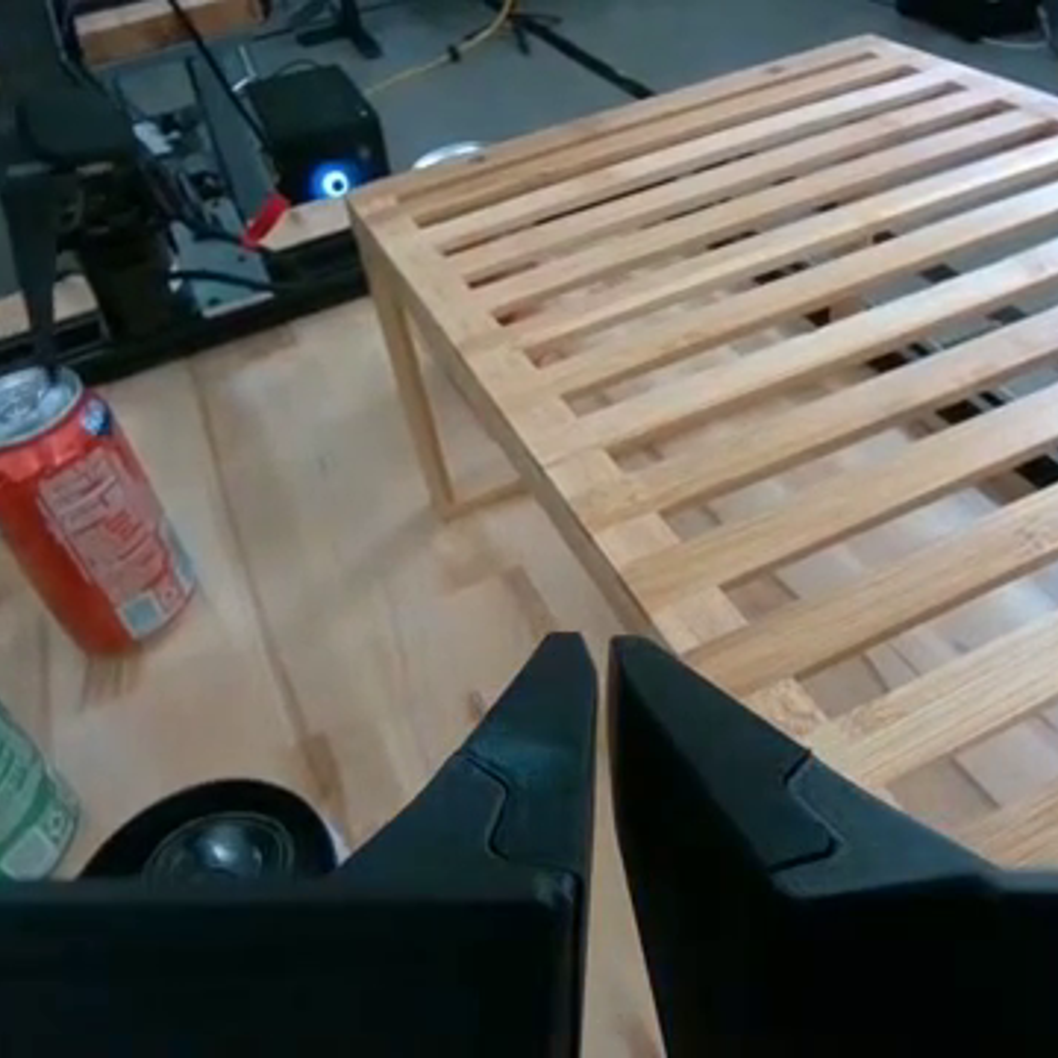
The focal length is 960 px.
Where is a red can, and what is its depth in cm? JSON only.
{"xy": [51, 474], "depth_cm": 38.2}
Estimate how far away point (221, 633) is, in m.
0.447
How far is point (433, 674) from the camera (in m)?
0.411
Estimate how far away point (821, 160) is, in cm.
34.4
